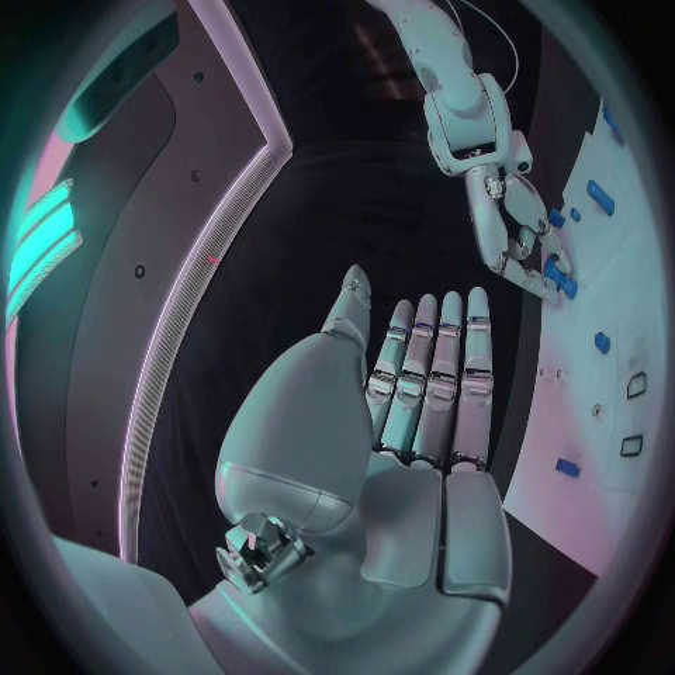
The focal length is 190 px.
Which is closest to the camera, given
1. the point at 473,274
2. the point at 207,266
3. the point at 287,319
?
the point at 473,274

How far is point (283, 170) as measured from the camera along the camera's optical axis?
3.836ft

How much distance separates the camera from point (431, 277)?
1.882 ft

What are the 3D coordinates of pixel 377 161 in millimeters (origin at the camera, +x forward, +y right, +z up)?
(843, 196, 761)

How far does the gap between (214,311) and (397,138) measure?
1318 mm

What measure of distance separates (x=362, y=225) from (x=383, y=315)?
0.349 metres

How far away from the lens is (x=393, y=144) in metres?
0.852

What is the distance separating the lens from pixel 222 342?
805 mm

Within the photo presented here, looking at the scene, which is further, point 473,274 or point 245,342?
point 245,342

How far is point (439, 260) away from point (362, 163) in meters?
0.663

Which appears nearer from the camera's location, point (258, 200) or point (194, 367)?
point (194, 367)

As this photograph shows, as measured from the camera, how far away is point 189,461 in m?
0.660

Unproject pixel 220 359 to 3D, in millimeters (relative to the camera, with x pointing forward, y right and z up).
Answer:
(779, -557, -76)

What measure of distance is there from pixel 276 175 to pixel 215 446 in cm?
145.7

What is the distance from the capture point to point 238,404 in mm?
672

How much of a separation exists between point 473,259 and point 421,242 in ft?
0.628

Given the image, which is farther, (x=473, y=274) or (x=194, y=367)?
(x=194, y=367)

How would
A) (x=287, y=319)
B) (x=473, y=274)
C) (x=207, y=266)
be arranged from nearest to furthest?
1. (x=473, y=274)
2. (x=287, y=319)
3. (x=207, y=266)

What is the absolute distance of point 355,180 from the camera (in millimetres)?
842

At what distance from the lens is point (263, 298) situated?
0.795 metres

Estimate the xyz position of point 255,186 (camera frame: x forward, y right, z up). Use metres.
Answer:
(1.108, -0.604, 0.862)

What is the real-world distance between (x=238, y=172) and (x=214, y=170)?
0.561ft

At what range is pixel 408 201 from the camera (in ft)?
2.276
